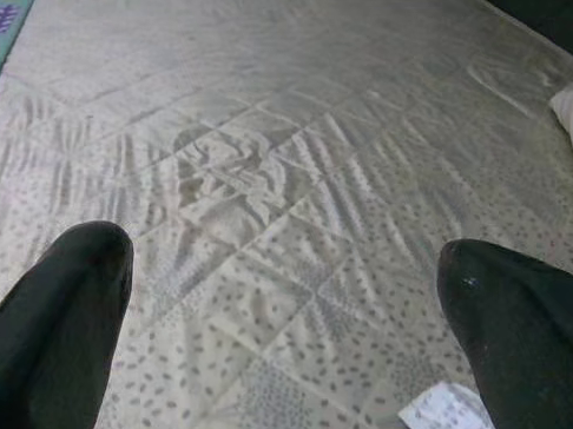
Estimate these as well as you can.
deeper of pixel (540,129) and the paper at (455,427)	pixel (540,129)
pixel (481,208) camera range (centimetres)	67.3
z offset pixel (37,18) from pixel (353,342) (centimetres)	47.7
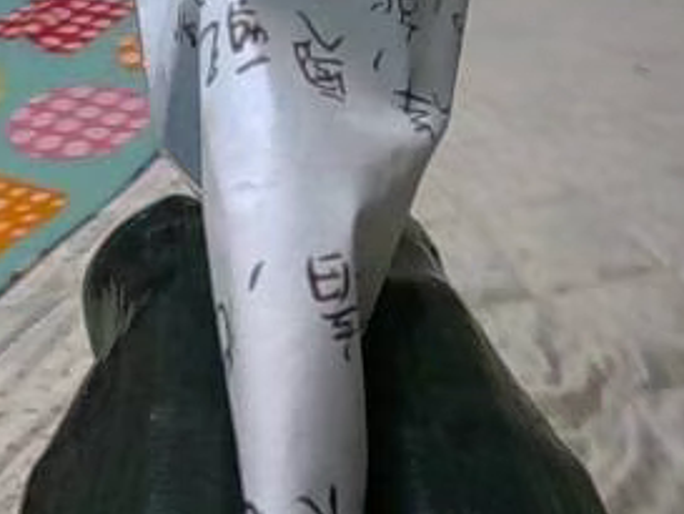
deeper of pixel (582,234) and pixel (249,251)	pixel (582,234)
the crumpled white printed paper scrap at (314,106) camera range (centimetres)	6.5
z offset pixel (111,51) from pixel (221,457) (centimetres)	92.2
